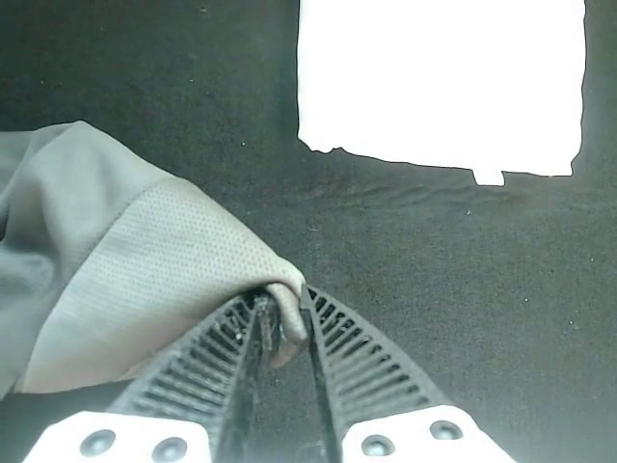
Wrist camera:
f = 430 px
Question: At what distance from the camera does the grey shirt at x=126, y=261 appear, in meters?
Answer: 0.134 meters

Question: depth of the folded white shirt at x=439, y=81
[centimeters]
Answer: 26.5 centimeters

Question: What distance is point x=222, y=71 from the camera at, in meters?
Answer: 0.252 meters

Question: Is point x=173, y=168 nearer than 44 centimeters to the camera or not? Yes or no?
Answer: Yes

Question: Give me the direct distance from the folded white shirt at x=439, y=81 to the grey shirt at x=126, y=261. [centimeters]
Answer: 21.1 centimeters

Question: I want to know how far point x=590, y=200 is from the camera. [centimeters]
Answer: 28.0 centimeters

